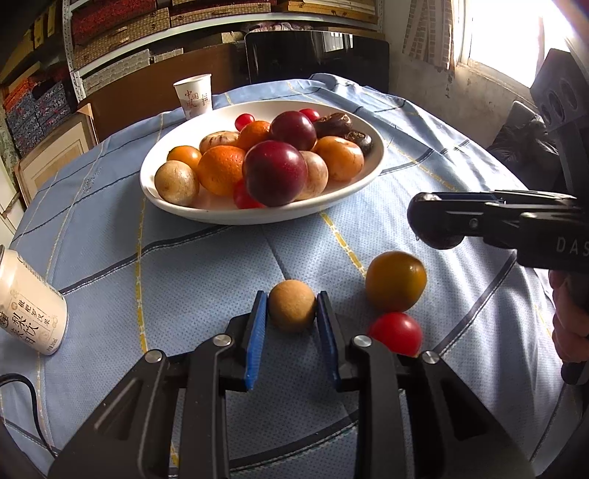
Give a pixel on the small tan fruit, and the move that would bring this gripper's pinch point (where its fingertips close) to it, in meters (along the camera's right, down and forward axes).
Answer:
[292, 310], offset (0.001, -0.001, -0.021)

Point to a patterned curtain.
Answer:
(427, 33)

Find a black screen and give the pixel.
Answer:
(316, 55)

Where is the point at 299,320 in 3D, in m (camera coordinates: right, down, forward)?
(0.004, 0.039, 0.109)

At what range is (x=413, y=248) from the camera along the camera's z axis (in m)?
0.160

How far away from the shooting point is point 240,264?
0.153m

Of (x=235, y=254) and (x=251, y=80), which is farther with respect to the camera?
(x=251, y=80)

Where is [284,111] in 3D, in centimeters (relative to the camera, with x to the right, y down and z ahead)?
(-1.0, -19.2, 29.1)

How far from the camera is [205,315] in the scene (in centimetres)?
12.9

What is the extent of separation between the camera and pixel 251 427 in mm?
88

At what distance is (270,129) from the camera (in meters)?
0.166

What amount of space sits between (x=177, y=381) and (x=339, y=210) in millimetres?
167

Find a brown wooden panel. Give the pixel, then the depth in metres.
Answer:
(147, 85), 0.747 metres

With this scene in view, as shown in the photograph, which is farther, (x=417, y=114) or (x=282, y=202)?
(x=417, y=114)

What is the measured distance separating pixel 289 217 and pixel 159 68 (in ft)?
3.958

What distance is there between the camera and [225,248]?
16.2cm

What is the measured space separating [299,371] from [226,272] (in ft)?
0.263

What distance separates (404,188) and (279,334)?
18.4cm

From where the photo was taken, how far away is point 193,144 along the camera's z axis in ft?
0.816

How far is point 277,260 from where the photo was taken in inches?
6.11

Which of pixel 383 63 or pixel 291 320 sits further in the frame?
pixel 383 63

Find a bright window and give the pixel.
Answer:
(515, 33)
